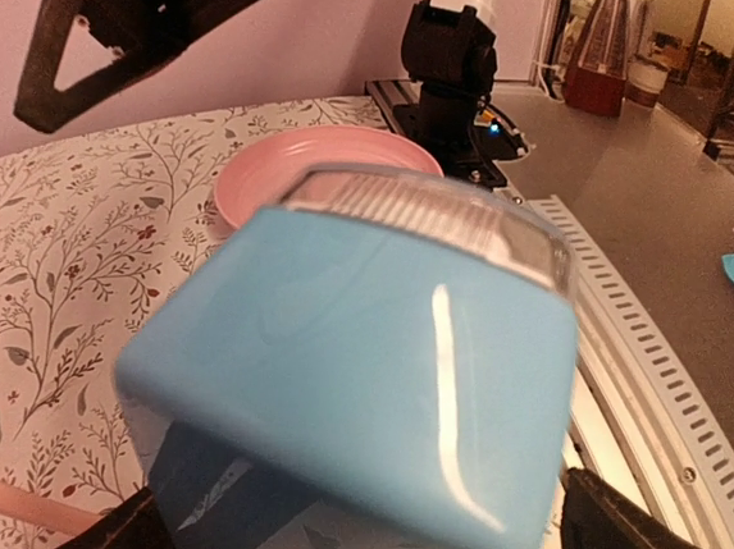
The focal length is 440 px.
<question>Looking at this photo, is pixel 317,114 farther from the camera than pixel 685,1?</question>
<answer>nope</answer>
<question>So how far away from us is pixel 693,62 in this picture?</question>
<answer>2704 millimeters</answer>
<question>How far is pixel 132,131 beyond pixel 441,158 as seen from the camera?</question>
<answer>79 millimeters</answer>
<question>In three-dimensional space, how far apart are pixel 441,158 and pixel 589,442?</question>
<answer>307 millimeters</answer>
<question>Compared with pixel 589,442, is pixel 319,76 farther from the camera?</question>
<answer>yep</answer>
